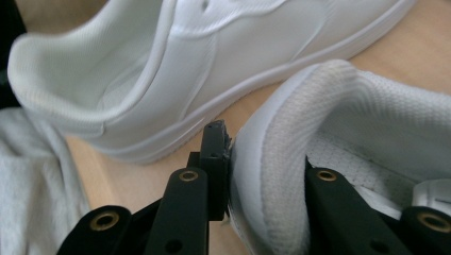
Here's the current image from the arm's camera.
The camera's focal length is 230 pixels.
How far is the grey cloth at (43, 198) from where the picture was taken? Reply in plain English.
Looks like 7.2 in.

